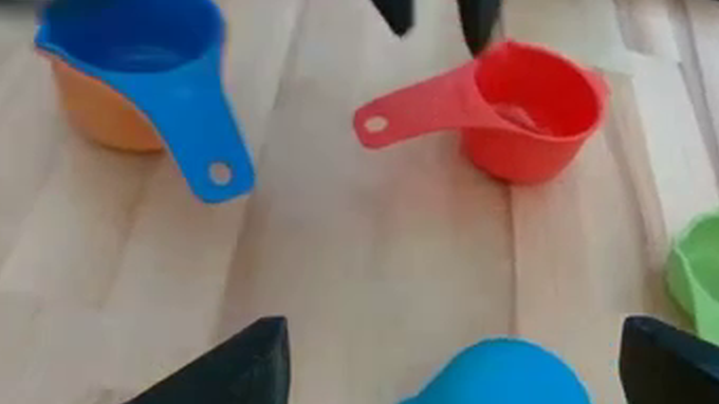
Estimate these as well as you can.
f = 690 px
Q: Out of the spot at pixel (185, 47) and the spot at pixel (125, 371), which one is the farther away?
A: The spot at pixel (185, 47)
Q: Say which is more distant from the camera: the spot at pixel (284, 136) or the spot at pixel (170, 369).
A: The spot at pixel (284, 136)
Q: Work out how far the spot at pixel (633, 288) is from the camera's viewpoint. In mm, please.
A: 354 mm
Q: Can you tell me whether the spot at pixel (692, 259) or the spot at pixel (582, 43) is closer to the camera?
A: The spot at pixel (692, 259)
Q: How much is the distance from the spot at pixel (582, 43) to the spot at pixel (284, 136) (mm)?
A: 242 mm
